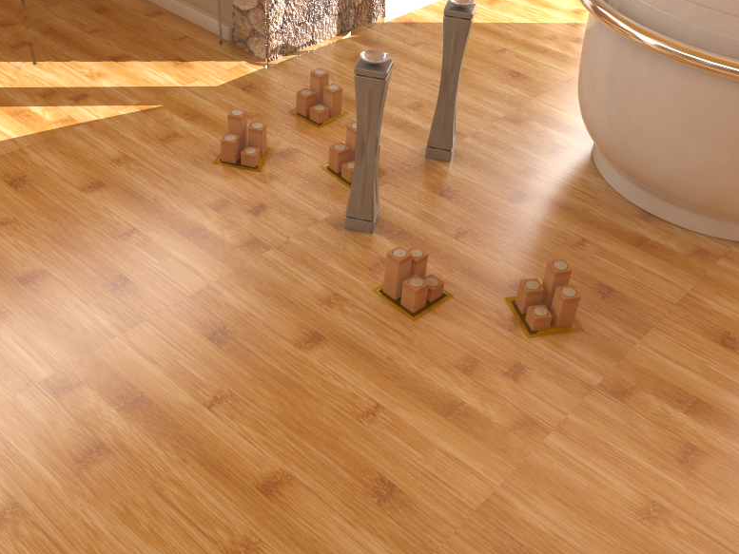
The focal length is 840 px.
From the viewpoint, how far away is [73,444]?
1.62 metres

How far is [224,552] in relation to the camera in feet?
4.82

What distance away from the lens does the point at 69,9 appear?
3171 mm

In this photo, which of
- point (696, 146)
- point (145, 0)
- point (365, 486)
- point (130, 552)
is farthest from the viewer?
point (145, 0)

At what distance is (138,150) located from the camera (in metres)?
2.44

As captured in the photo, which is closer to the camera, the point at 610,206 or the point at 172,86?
the point at 610,206

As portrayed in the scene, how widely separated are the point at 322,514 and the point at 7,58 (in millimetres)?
2079

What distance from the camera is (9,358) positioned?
178cm

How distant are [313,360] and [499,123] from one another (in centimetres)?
123

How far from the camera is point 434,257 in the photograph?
215 cm

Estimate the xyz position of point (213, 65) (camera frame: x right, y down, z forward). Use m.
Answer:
(-0.54, -0.73, 2.89)

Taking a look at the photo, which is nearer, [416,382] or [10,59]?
[416,382]

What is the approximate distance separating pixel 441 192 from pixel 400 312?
531 mm

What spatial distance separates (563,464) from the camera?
1669 millimetres

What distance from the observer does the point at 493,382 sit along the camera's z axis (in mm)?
1826

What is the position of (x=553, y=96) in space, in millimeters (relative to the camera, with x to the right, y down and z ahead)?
(627, -618, 2882)

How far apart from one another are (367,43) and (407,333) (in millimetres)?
1551

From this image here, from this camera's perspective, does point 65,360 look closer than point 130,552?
No

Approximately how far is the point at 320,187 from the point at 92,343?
0.80 m

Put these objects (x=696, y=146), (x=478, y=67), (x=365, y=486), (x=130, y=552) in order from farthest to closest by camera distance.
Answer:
1. (x=478, y=67)
2. (x=696, y=146)
3. (x=365, y=486)
4. (x=130, y=552)

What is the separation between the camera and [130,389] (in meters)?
1.74

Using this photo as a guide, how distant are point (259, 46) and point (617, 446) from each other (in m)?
1.84

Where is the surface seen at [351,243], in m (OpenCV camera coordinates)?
(-0.05, -0.09, 2.17)
